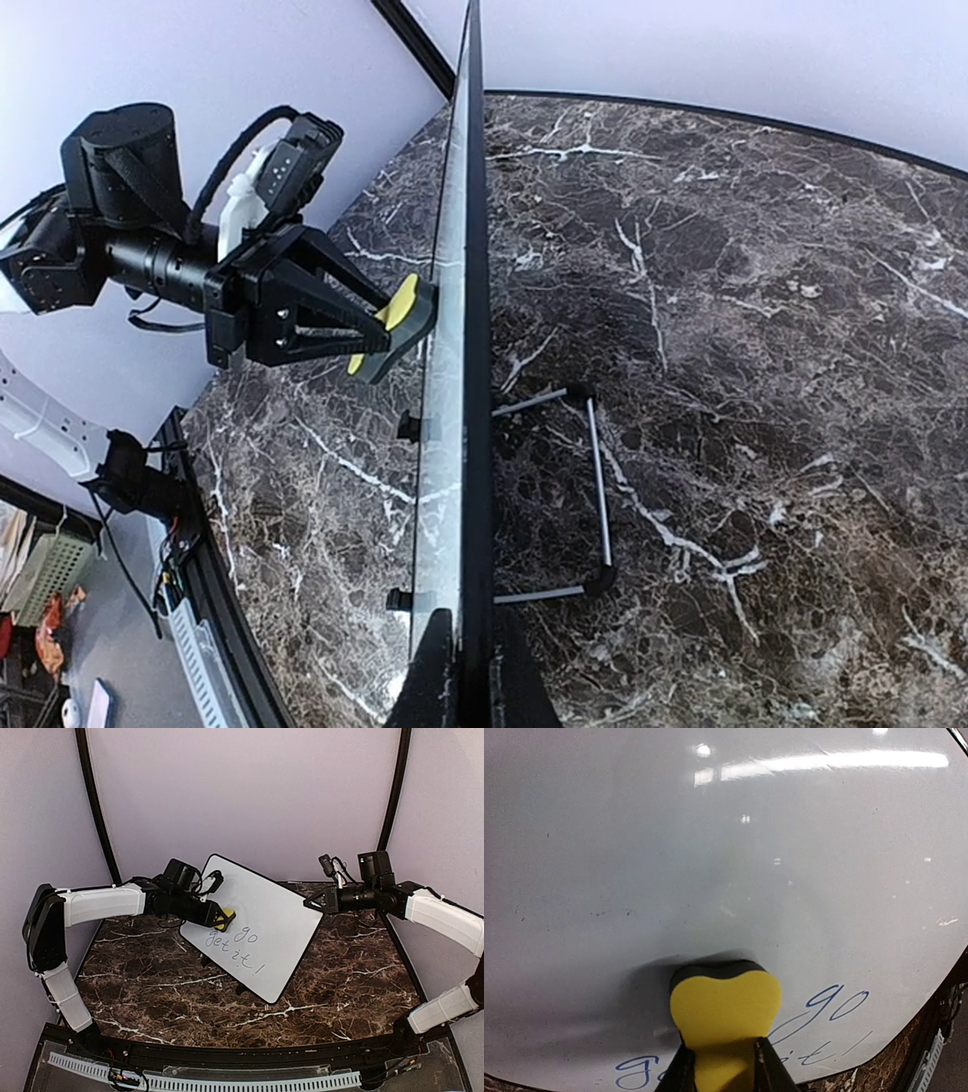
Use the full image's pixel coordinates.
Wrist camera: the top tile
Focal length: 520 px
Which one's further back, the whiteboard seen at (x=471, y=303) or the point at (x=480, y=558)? The whiteboard seen at (x=471, y=303)
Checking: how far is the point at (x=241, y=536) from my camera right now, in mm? 514 mm
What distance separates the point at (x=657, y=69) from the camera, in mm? 495 mm
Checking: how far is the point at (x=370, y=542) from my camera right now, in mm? 420 mm
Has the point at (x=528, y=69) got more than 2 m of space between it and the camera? No
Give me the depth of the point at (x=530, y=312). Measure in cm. 45.4 cm
